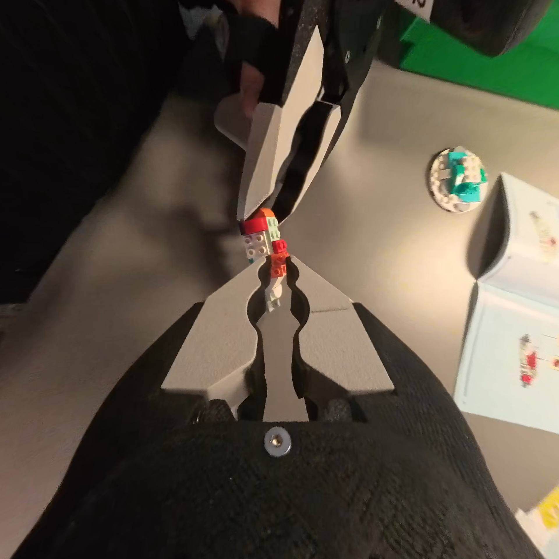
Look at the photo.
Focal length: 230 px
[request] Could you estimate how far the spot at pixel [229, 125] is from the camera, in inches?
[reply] The depth is 5.8 inches.
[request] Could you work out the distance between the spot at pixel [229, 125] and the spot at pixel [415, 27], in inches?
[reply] Approximately 6.9 inches.
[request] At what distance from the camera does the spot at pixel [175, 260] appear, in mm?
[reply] The camera is 181 millimeters from the spot at pixel [175, 260].
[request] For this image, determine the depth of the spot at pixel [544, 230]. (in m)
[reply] Roughly 0.229 meters from the viewpoint.
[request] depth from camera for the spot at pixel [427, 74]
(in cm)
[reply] It's roughly 22.8 centimeters from the lens.
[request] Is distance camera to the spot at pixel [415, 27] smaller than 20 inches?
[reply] Yep.
